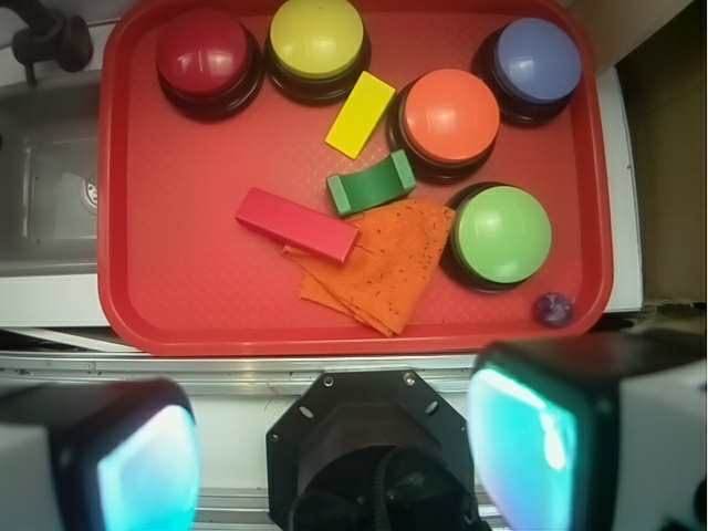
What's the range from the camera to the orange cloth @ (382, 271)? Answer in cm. 27.0 centimetres
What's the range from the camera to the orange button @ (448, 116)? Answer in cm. 25.6 centimetres
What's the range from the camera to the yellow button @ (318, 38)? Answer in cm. 25.6 centimetres
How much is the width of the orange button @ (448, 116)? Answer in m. 0.071 metres
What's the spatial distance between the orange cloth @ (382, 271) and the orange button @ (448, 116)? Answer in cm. 12.0 centimetres
